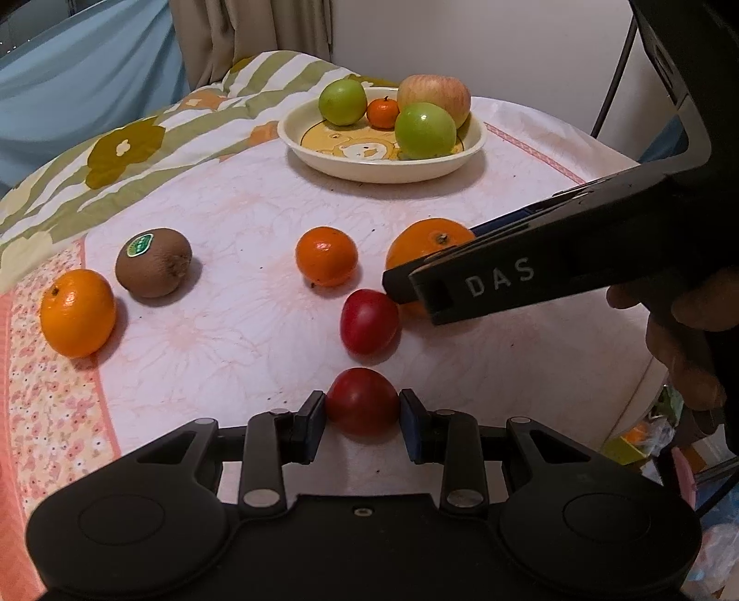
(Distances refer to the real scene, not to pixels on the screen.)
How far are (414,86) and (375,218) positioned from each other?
0.151 metres

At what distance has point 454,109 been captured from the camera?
27.2 centimetres

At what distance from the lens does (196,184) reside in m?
0.288

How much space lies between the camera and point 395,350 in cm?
18.7

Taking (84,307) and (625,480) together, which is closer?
(625,480)

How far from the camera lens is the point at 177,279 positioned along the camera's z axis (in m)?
0.199

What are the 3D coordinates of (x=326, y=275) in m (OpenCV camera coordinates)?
(-0.021, -0.026, 0.194)

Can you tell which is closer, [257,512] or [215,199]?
[257,512]

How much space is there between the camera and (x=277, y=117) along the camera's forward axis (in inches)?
28.79

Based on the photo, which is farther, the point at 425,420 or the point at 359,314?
the point at 359,314

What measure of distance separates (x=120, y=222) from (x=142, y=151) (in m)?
0.595

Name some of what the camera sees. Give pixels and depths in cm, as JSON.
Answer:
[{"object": "red tomato", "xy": [361, 400], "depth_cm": 13.8}]

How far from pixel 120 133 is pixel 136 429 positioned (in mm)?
956

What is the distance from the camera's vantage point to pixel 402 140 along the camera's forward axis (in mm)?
261

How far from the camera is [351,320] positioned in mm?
173

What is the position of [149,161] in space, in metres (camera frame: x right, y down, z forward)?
(-0.511, -0.382, 0.642)

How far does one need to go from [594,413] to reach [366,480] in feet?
0.435

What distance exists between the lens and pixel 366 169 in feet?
0.791
